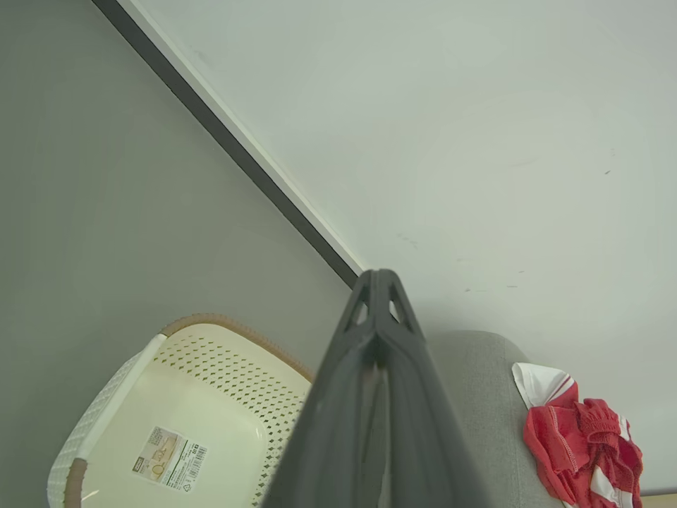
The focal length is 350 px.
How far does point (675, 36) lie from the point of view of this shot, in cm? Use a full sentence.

Seen from the camera, point (675, 36) lies at a depth of 40.6 cm.

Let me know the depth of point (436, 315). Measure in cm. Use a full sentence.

Point (436, 315) appears at a camera distance of 81.8 cm.

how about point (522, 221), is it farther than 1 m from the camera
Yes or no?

No

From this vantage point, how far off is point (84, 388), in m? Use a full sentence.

Point (84, 388) is at a depth of 0.412 m.

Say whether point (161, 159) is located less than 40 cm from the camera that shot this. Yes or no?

No

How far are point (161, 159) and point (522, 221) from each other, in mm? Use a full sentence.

Point (161, 159) and point (522, 221) sit about 654 mm from each other.

